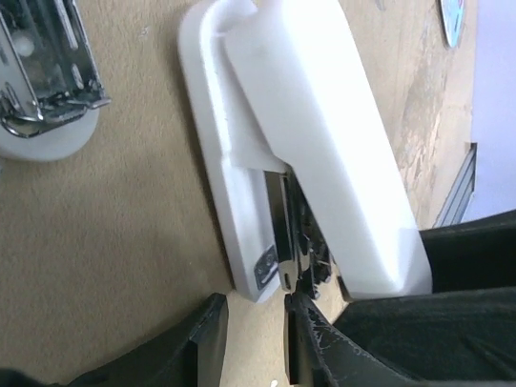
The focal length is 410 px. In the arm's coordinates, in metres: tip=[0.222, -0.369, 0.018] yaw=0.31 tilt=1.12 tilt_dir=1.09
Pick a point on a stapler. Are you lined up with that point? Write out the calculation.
Stapler: at (305, 183)
Going straight down, the gripper lands at: (258, 301)
Offset right in the picture ≈ -0.020 m, after correcting for the viewing angle (in raw pixels, the point is right of the landing spot)
Offset up in the picture ≈ 0.043 m
Picture right, in the arm's axes = (cos(yaw), sin(yaw)) = (cos(0.31), sin(0.31)) = (0.952, 0.305)
Picture up, in the arm's axes = (-sin(yaw), cos(yaw)) = (-0.305, 0.952)
Move = offset right × picture right + offset up × picture up = -0.020 × (0.952, 0.305) + 0.043 × (-0.305, 0.952) = (-0.032, 0.035) m
Goal = tip + move = (0.222, -0.369) + (-0.032, 0.035) = (0.190, -0.334) m
Length of the move = √((-0.032)² + 0.035²) = 0.047 m
Lined up (within 0.02 m)? 0.047 ≥ 0.02, so no
